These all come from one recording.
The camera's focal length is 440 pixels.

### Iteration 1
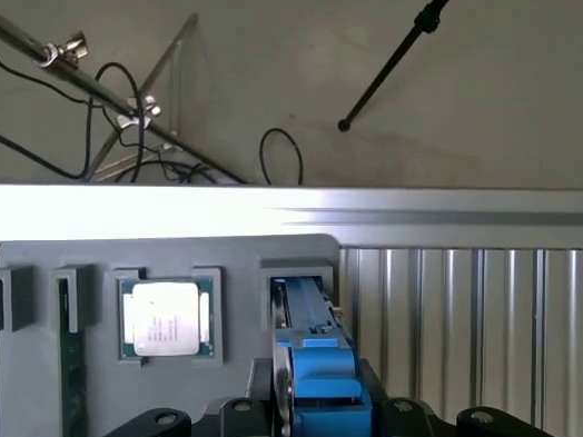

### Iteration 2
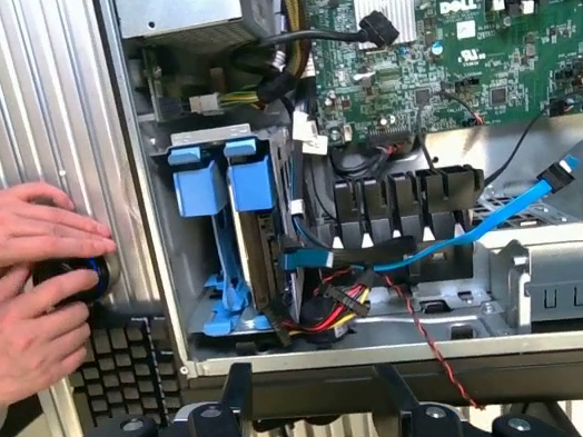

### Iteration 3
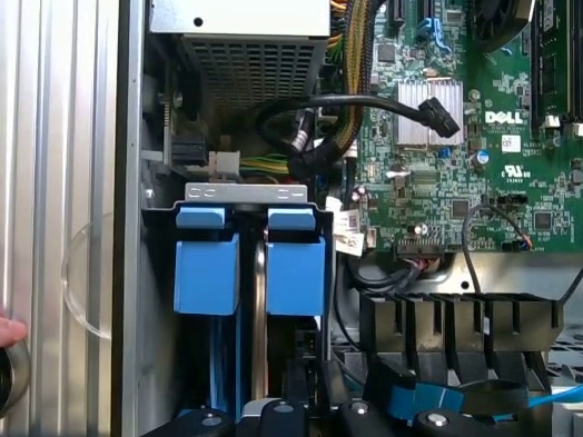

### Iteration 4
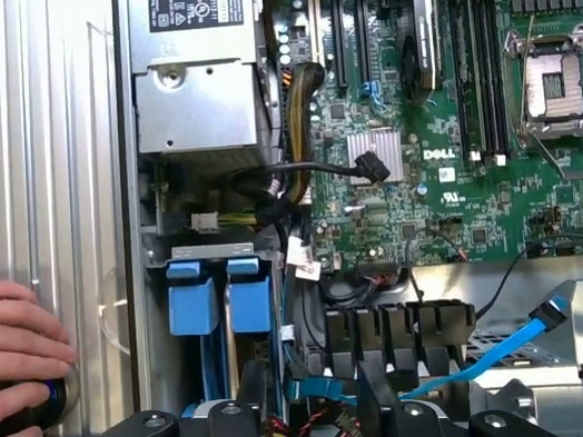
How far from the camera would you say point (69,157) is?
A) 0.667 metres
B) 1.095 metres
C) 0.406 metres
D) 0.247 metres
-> C)
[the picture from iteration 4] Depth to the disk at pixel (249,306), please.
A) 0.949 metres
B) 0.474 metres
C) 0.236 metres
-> C)
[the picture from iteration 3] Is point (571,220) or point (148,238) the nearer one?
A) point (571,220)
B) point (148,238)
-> B)
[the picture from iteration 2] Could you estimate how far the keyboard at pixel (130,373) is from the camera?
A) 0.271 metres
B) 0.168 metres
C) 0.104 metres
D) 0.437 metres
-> D)
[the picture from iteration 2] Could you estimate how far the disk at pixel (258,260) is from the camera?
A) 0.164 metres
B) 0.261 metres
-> B)
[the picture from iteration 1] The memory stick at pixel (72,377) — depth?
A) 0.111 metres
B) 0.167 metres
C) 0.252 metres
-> C)
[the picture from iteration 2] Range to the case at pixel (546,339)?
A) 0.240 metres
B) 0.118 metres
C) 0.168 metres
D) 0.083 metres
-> A)
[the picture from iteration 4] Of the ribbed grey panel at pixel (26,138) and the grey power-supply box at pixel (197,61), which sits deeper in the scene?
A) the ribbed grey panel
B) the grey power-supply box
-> A)
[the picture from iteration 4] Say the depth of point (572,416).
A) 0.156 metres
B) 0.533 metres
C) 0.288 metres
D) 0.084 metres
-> C)
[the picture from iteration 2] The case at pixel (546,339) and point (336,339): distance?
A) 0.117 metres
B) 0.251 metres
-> A)
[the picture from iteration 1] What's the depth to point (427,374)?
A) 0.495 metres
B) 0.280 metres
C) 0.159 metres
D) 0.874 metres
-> B)
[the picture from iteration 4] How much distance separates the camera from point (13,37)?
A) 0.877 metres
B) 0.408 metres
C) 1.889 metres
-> B)
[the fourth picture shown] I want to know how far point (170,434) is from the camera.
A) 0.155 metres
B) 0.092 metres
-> B)
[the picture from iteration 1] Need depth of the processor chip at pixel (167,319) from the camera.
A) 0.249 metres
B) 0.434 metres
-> A)
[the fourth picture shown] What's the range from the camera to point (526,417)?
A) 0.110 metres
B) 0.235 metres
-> B)
